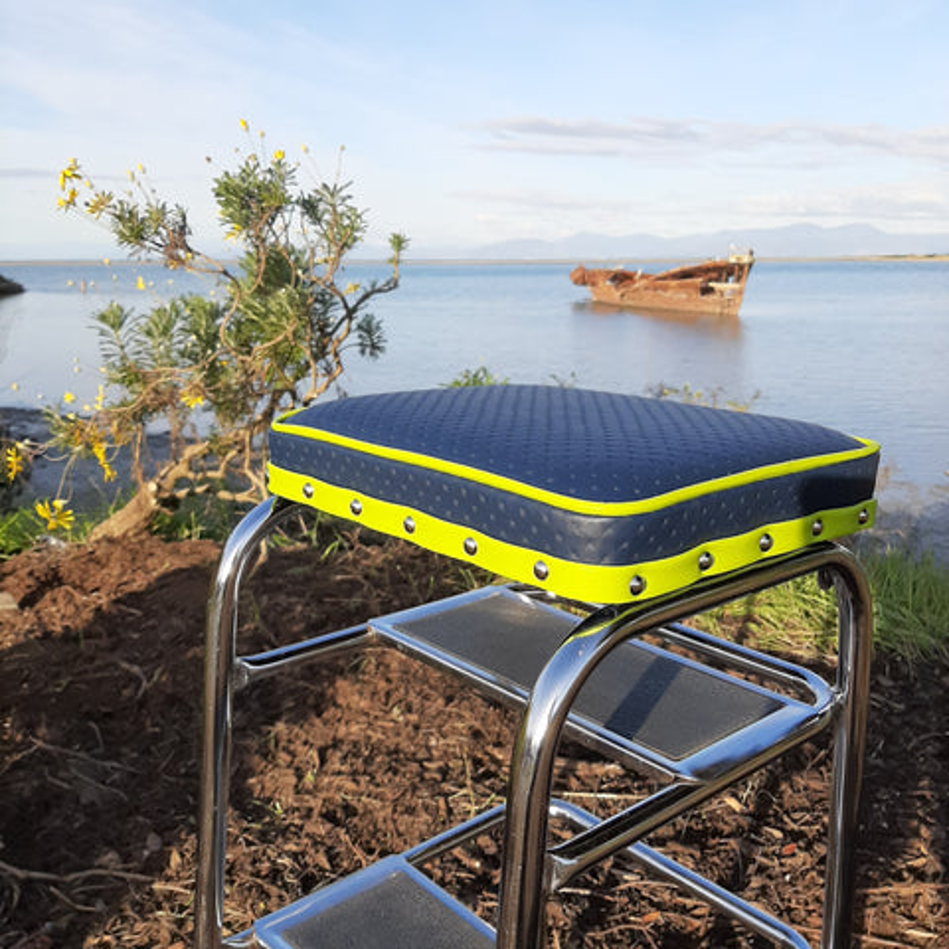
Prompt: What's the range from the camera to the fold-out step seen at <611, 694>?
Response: The depth is 48.6 inches.

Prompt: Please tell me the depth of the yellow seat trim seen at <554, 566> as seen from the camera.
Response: 36.7 inches or so.

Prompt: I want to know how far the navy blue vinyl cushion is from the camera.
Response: Depth: 37.0 inches.

